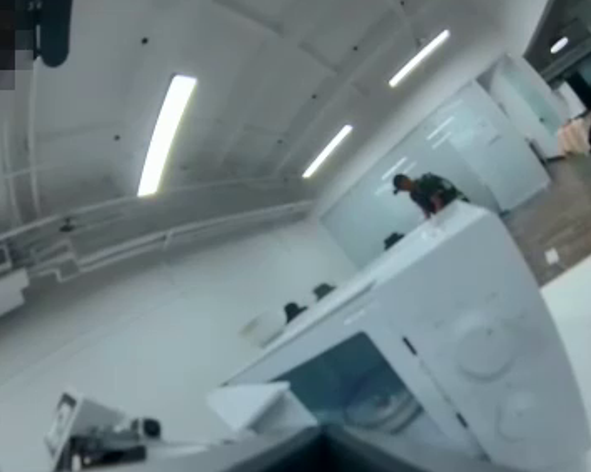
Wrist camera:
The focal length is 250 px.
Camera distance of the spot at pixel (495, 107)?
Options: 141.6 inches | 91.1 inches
141.6 inches
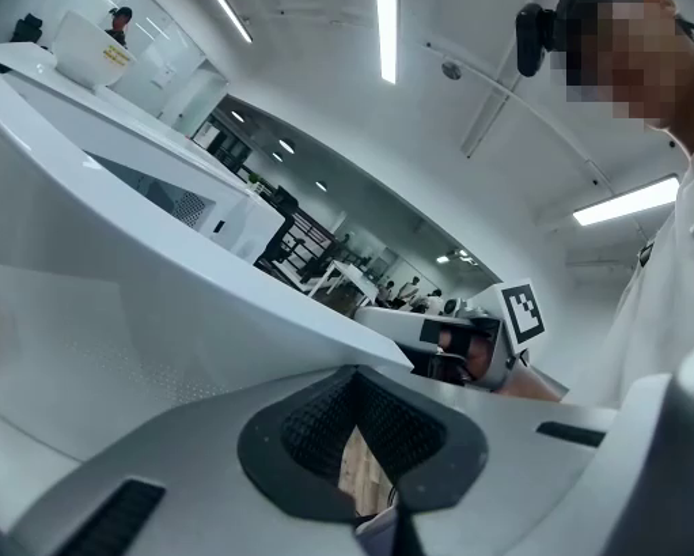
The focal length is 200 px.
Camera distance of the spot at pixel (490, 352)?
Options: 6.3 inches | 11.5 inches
6.3 inches
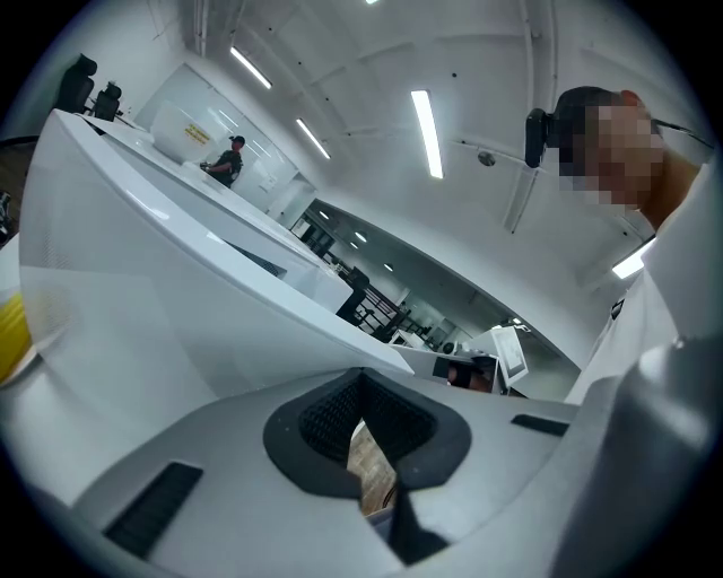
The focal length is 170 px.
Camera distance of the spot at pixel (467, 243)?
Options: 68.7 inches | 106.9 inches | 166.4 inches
106.9 inches
